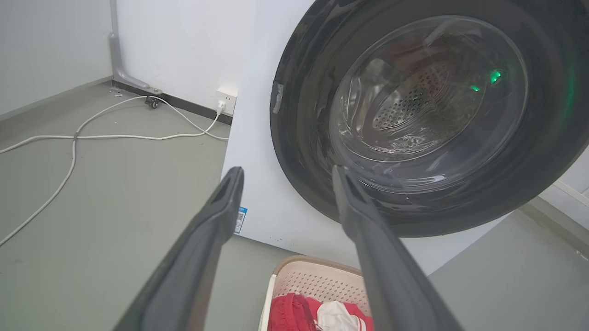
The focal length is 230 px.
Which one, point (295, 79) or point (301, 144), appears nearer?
point (295, 79)

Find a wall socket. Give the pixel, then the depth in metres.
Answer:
[226, 97], 1.048 metres

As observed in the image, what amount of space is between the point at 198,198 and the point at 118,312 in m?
0.340

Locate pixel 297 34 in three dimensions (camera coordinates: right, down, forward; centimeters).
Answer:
(0.5, -16.6, 30.1)

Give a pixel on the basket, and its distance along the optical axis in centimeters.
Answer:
[317,281], 51.9 centimeters

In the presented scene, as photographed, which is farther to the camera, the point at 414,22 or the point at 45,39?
the point at 45,39

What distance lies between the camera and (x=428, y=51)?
13.53 inches

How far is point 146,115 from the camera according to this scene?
38.95 inches

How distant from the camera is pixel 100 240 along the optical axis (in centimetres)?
53.2

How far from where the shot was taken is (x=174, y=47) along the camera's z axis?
0.958m

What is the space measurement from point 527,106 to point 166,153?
97.9 centimetres

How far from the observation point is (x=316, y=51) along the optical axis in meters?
0.312

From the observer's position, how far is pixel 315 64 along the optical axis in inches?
12.74

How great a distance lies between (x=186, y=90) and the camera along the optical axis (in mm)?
1079

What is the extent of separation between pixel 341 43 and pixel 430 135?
0.263 meters

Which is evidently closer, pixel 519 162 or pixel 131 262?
pixel 519 162

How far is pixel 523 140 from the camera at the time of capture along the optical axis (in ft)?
1.139

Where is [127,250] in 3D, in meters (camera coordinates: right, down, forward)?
(-0.403, 0.225, 0.535)

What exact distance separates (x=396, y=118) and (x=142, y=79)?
1.150 m
